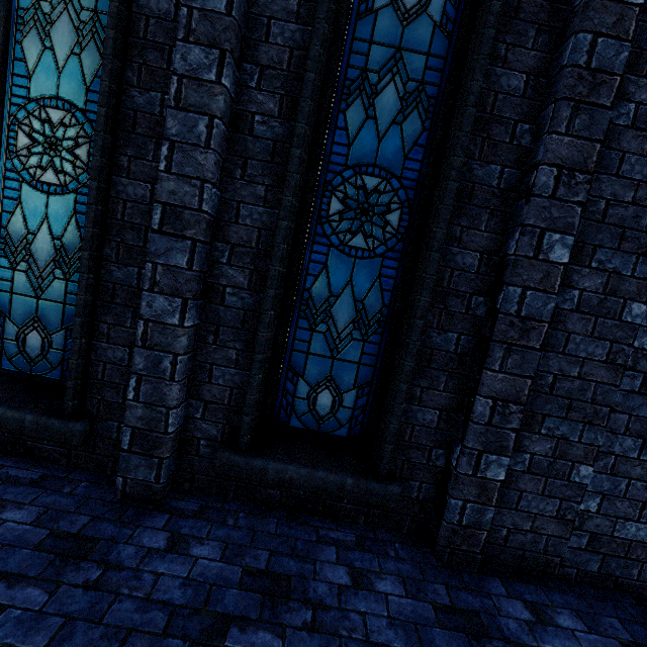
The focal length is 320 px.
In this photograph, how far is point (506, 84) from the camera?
2740mm

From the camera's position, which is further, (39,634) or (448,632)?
(448,632)

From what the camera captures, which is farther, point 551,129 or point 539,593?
point 539,593

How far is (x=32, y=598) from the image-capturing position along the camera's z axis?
6.61ft

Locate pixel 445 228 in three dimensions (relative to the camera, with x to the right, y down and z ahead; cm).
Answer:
(104, -81, 277)

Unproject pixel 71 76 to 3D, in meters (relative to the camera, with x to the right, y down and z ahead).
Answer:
(-2.33, -2.28, 2.99)

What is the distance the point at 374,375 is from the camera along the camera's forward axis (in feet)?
10.8

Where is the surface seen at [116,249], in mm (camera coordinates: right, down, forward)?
(-1878, -675, 2939)

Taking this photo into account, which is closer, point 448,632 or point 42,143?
point 448,632

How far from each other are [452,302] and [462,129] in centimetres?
144

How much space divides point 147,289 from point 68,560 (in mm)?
2036

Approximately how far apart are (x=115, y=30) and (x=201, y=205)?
1.58 m

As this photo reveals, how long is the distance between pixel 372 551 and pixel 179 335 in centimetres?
259

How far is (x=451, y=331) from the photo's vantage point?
9.84 feet

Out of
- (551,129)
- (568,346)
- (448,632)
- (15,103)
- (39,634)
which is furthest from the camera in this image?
(15,103)

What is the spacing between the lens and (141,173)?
286cm

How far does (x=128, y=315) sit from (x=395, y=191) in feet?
9.08

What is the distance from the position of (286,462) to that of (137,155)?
3.07 metres

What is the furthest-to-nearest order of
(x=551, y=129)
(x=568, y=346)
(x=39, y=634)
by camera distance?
(x=568, y=346), (x=551, y=129), (x=39, y=634)

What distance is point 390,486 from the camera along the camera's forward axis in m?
3.02

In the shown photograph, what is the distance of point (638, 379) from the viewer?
2.83 meters

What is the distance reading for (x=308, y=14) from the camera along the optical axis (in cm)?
269

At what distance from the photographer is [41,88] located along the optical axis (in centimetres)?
300
